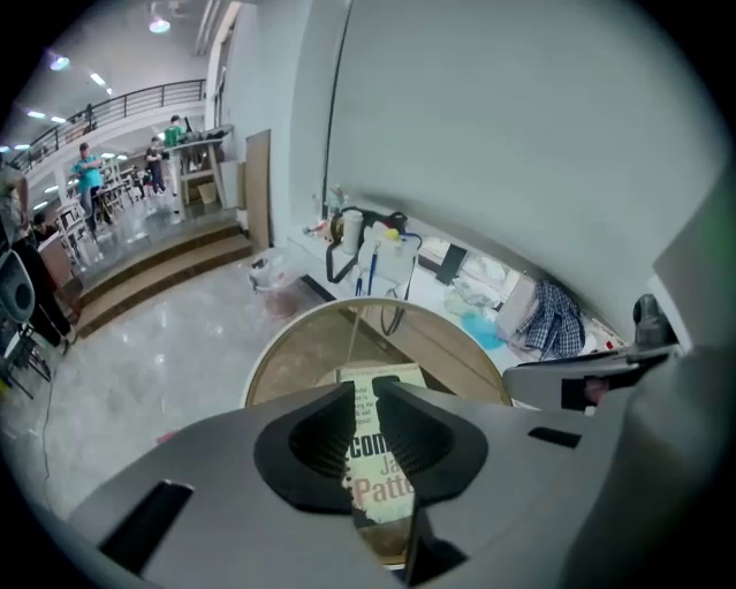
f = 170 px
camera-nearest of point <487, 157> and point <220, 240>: point <487, 157>
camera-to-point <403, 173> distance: 65.5 cm
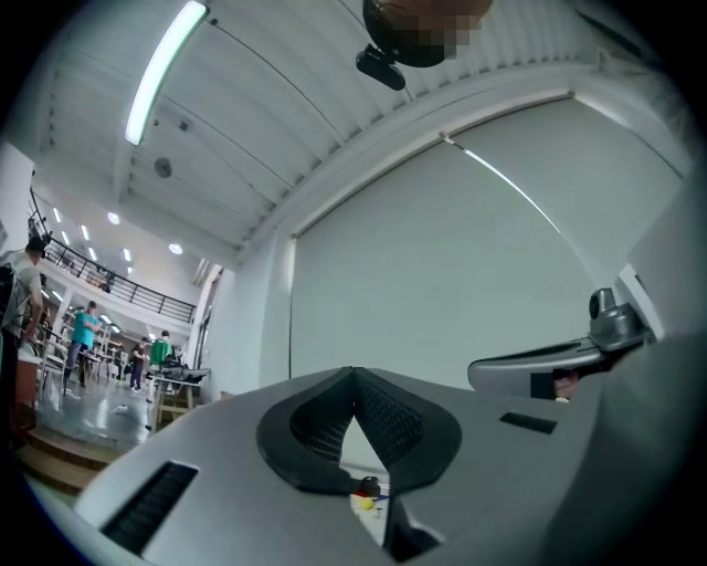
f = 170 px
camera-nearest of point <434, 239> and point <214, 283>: point <434, 239>
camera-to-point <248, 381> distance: 102.1 cm
